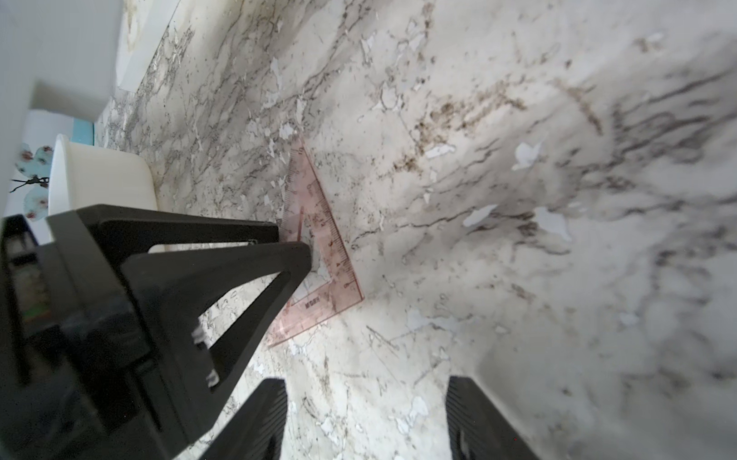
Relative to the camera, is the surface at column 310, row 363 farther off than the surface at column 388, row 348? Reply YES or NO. YES
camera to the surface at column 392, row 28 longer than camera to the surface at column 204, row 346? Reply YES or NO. YES
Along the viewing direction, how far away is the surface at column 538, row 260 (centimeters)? Close to 9.3cm.
